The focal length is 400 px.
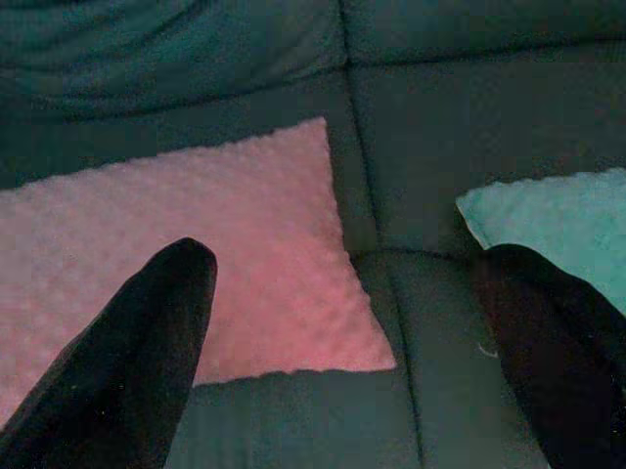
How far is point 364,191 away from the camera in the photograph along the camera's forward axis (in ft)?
1.471

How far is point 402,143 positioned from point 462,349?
237 mm

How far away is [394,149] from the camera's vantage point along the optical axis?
1.516 ft

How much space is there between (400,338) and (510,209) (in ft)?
0.495

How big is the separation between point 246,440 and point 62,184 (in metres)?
0.297

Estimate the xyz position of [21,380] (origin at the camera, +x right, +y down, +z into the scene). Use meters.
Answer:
(-0.231, 0.117, 0.316)

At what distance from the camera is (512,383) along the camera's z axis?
0.087 metres

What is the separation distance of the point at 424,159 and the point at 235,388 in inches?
12.20

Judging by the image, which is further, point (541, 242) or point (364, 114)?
point (364, 114)

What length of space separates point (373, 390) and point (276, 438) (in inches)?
3.70

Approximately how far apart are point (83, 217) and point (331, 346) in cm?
25.2

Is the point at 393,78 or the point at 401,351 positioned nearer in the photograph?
the point at 401,351

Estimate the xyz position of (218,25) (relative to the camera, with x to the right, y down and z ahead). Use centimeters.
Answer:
(-11.2, -24.9, 47.2)

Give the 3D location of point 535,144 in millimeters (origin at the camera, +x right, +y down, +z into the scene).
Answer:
(245, -99, 433)

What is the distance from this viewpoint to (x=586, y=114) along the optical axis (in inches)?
17.36

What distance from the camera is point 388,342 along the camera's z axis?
1.195ft

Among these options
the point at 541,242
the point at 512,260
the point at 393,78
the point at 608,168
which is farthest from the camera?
the point at 393,78

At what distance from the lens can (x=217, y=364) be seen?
32.6 cm

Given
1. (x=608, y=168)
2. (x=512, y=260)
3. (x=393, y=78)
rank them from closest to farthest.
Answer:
(x=512, y=260) < (x=608, y=168) < (x=393, y=78)

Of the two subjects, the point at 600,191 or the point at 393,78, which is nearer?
the point at 600,191

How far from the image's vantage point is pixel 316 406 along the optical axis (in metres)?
0.349

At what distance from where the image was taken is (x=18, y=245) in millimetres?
358

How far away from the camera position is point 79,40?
1.532 feet
